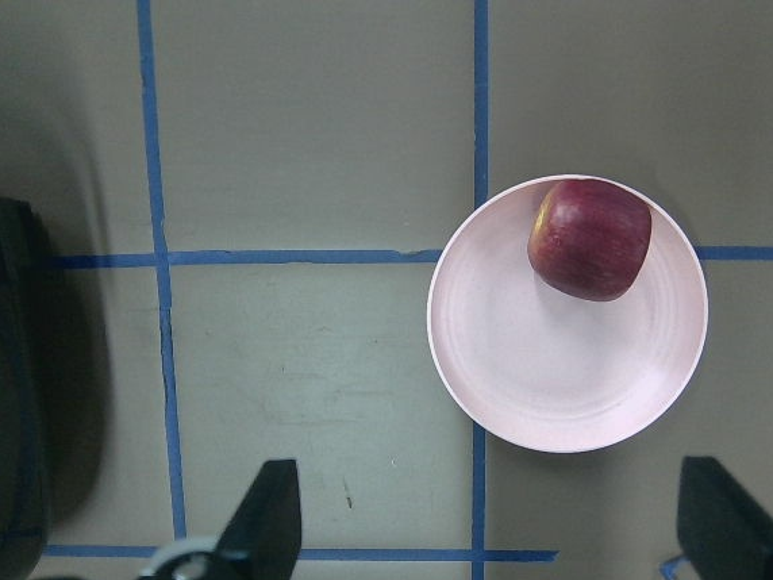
Question: Would the gripper have to move left or right to meet the apple?
Answer: Right

Question: In the camera on the hand, the apple is how much up or down from the gripper center line? (in cm)
Answer: Up 3.9 centimeters

Question: From the fingertips, how far forward (along the gripper axis) is the apple? (in cm)
Answer: 24.1 centimeters

